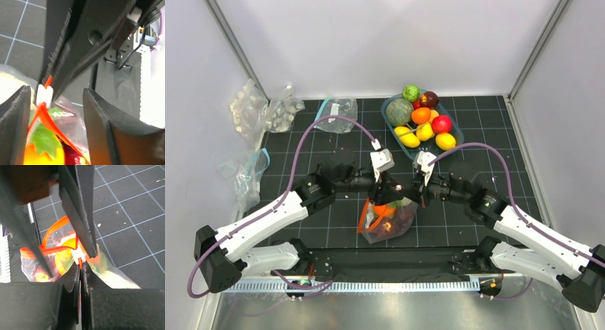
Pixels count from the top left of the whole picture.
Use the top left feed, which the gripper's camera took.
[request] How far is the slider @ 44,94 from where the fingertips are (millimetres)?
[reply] 11mm
